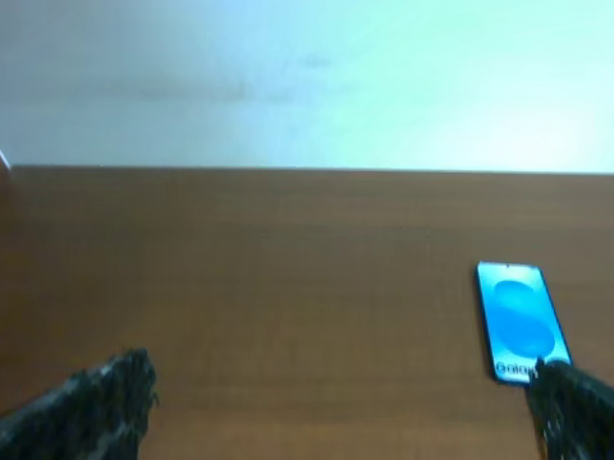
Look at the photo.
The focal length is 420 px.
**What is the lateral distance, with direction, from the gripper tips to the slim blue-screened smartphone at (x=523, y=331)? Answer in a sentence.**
The lateral offset of the slim blue-screened smartphone at (x=523, y=331) from the gripper fingertips is 17.4 cm to the right.

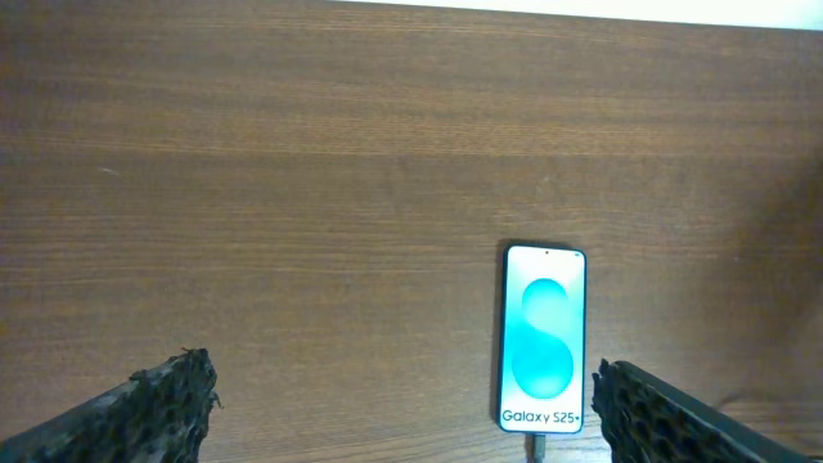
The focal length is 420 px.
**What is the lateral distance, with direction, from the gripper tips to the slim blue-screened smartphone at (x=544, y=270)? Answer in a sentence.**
The lateral offset of the slim blue-screened smartphone at (x=544, y=270) from the gripper fingertips is 11.8 cm to the right.

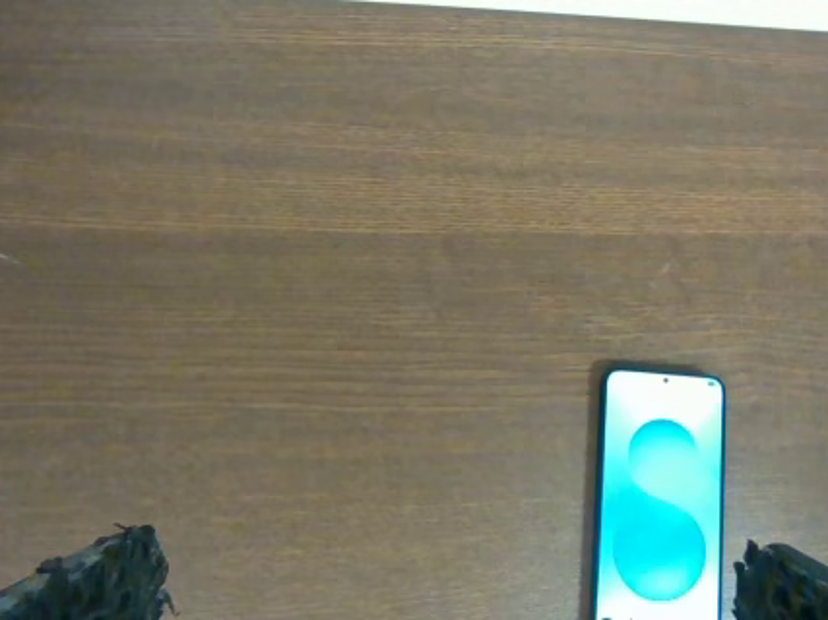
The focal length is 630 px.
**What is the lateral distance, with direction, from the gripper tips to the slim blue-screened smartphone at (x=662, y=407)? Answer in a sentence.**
The lateral offset of the slim blue-screened smartphone at (x=662, y=407) from the gripper fingertips is 11.8 cm to the right.

